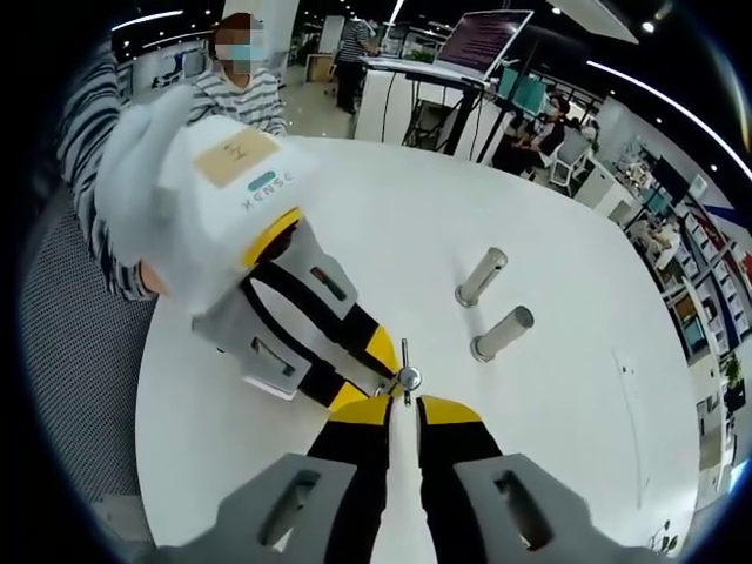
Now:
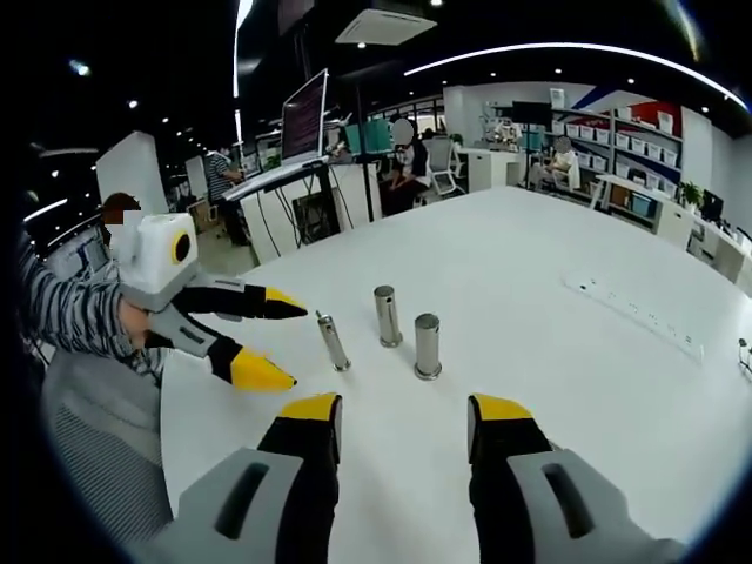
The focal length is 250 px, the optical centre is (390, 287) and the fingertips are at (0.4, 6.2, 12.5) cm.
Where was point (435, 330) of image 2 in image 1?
[525, 330]
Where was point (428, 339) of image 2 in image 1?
[509, 331]
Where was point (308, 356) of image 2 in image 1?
[378, 263]
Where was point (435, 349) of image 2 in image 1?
[505, 342]
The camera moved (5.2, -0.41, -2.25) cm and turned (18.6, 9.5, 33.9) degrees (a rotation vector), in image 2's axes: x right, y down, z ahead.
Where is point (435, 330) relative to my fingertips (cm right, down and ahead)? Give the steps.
In image 1: (525, 330)
Lens distortion: too large to triangulate
Estimated depth ~ 18.9 cm
Right of the camera = (x - centre x) * depth / focal length = (435 - 390) * 18.9 / 250 = 3.4 cm
Down from the camera = (y - centre y) * depth / focal length = (330 - 287) * 18.9 / 250 = 3.3 cm
From the fingertips = (right, down, depth) - fingertips = (3.4, 3.3, 18.9) - (0.4, 6.2, 12.5) = (3.0, -2.9, 6.4) cm
Between the fingers? no
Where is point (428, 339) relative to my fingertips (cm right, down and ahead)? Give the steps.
In image 1: (509, 331)
Lens distortion: too large to triangulate
Estimated depth ~ 19.3 cm
Right of the camera = (x - centre x) * depth / focal length = (428 - 390) * 19.3 / 250 = 2.9 cm
Down from the camera = (y - centre y) * depth / focal length = (339 - 287) * 19.3 / 250 = 4.0 cm
From the fingertips = (right, down, depth) - fingertips = (2.9, 4.0, 19.3) - (0.4, 6.2, 12.5) = (2.5, -2.2, 6.8) cm
Between the fingers? no
